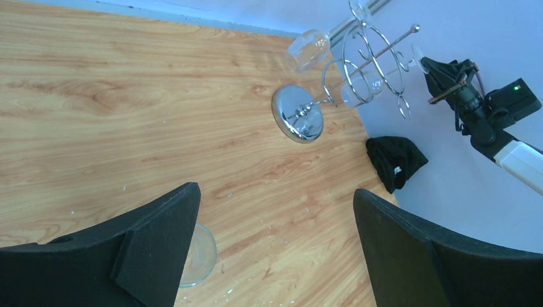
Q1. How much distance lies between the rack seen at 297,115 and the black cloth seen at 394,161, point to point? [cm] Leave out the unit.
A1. 32.5

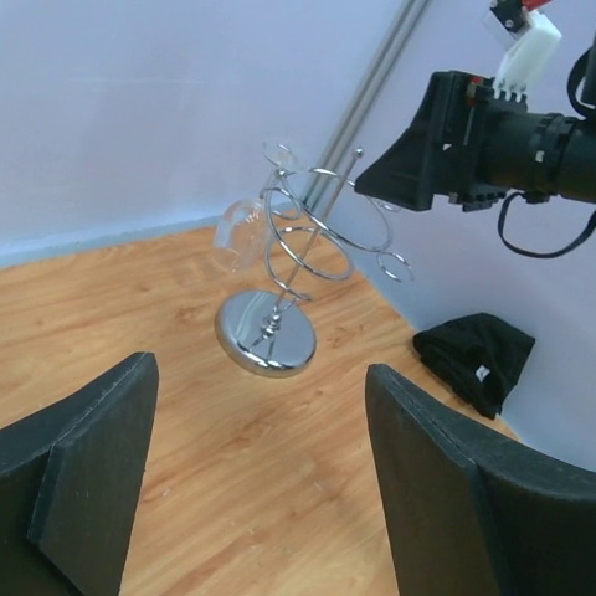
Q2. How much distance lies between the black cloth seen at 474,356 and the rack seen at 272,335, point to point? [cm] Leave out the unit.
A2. 31.6

